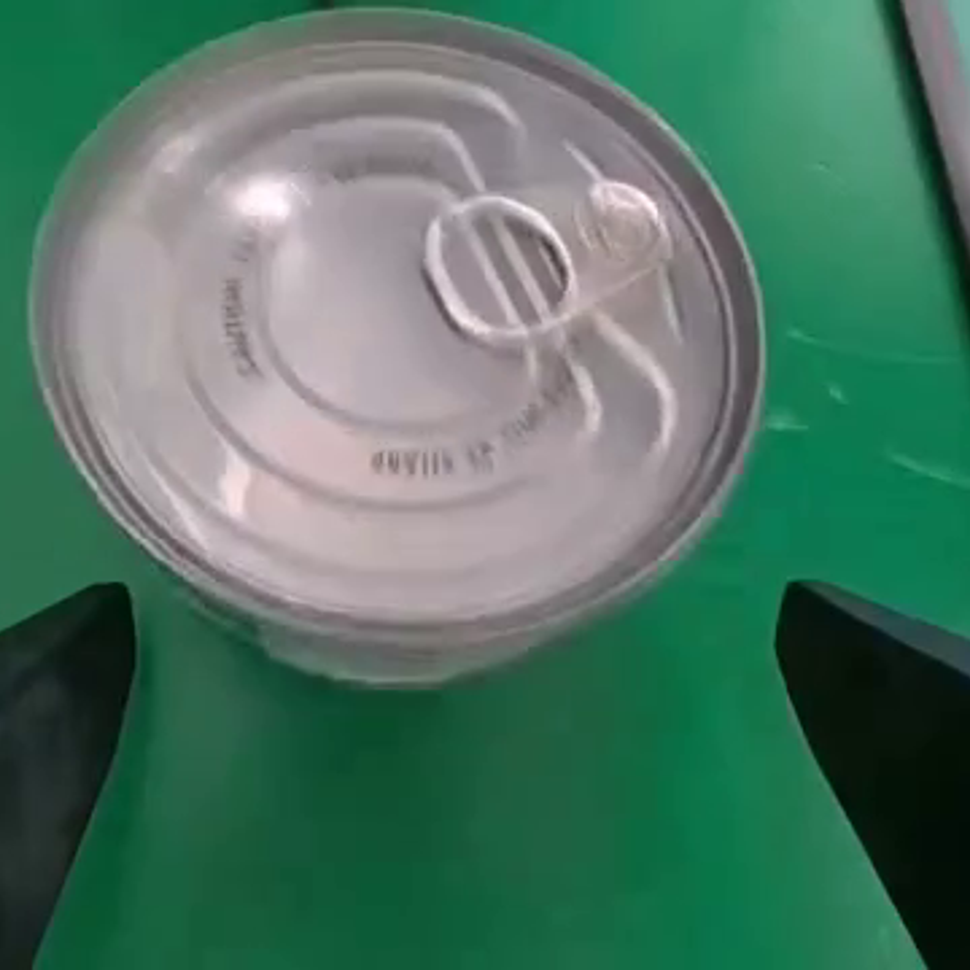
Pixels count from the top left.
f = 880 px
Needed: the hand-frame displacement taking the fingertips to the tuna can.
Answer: 1.2 cm to the left, 2.8 cm up, 0.4 cm back
